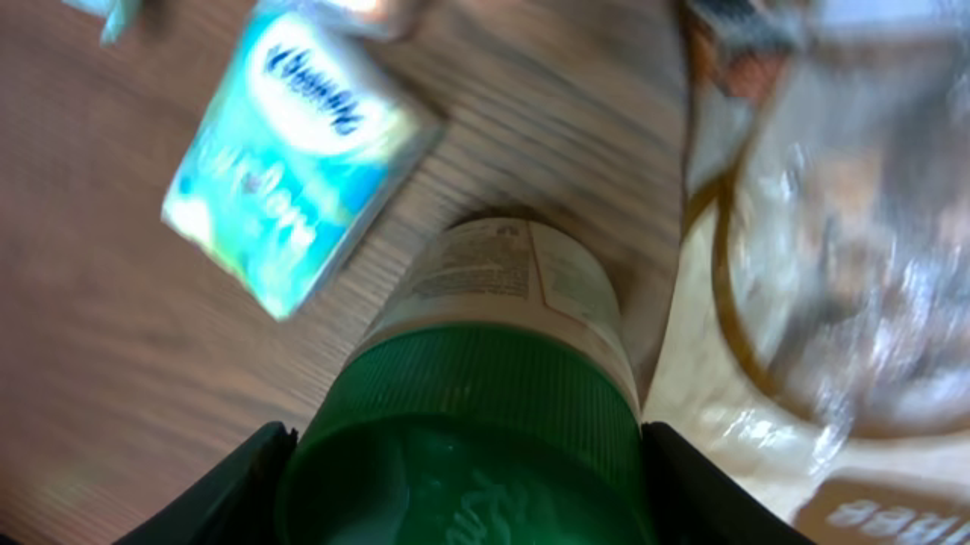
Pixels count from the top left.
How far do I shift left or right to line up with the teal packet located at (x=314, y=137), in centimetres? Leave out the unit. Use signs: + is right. -4.2
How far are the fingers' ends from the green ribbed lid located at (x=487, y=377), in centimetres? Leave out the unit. 2.8
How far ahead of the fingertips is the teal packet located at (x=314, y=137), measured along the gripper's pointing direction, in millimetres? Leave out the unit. 55
